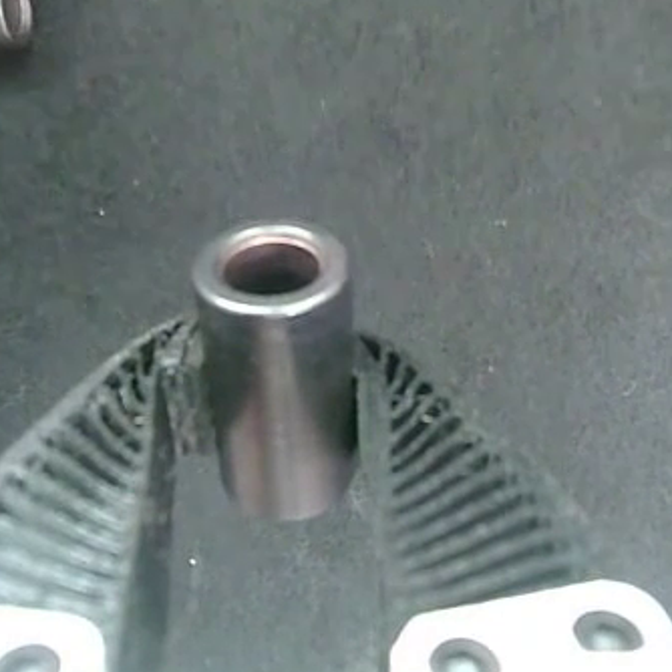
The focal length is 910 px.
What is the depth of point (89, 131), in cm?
21.5
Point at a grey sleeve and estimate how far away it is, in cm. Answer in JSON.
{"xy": [272, 407], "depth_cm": 11.3}
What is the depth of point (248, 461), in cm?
11.9
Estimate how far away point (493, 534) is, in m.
0.090
